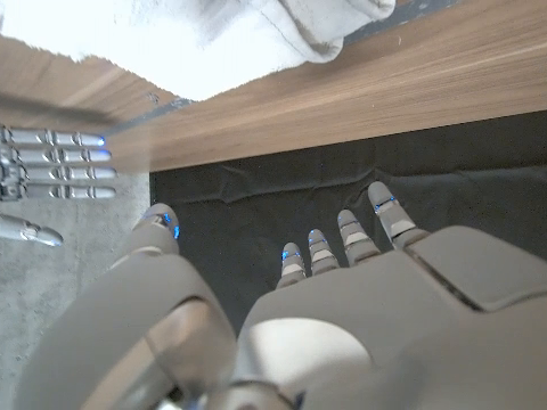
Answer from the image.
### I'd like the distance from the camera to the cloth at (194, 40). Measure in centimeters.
~21.8 cm.

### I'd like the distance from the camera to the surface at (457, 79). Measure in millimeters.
~259 mm.

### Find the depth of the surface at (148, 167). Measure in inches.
~31.4 in.

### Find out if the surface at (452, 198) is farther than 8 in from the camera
Yes.

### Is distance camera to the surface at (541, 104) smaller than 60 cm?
Yes.

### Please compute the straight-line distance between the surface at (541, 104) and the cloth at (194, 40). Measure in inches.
~16.0 in.

